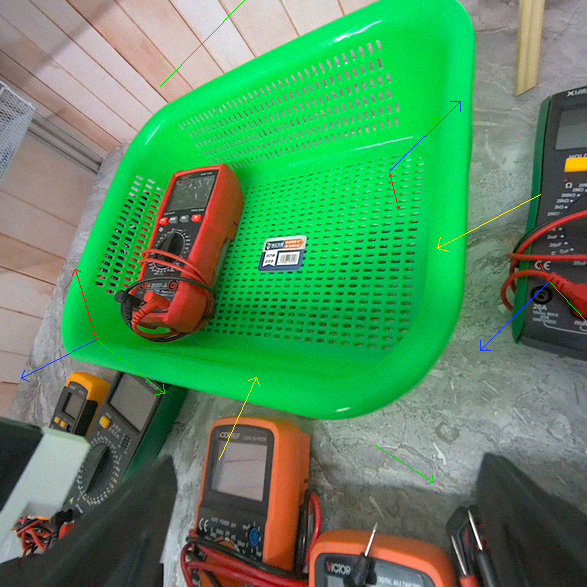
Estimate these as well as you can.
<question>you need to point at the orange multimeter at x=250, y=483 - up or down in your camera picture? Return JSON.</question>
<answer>{"result": "down"}</answer>
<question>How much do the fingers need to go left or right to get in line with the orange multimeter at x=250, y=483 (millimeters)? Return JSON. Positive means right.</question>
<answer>{"right_mm": -54}</answer>
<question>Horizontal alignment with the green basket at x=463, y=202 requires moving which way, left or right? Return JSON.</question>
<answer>{"result": "right"}</answer>
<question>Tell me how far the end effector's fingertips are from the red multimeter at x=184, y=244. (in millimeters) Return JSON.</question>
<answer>{"result_mm": 294}</answer>
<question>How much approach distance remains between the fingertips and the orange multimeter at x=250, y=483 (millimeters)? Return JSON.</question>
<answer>{"result_mm": 80}</answer>
